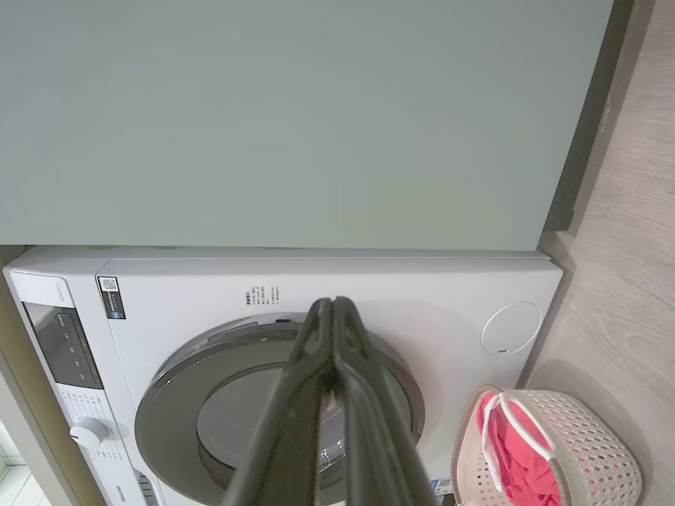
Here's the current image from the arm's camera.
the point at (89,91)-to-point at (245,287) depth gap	10.3 cm
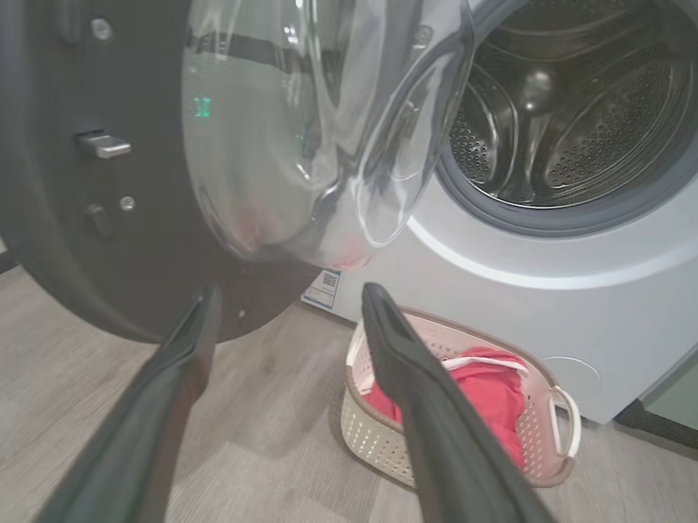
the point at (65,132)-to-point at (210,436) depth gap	39.2 cm
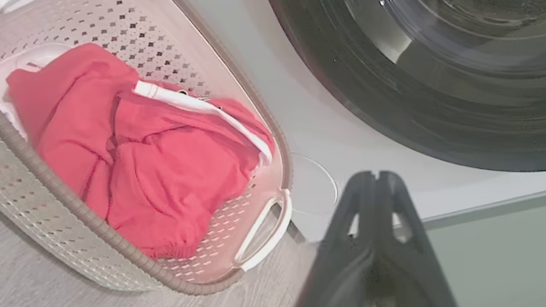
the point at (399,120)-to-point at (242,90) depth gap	7.5 cm
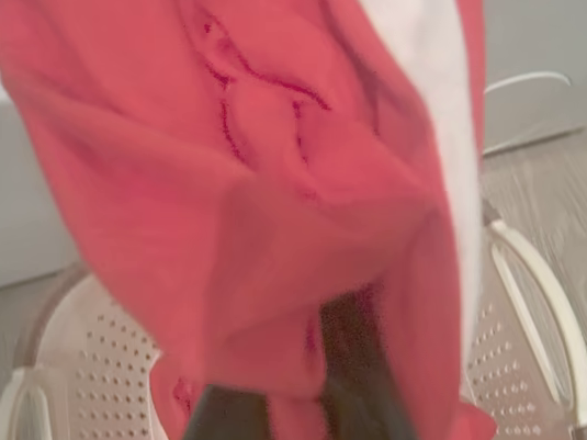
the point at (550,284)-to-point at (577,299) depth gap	16.7 cm
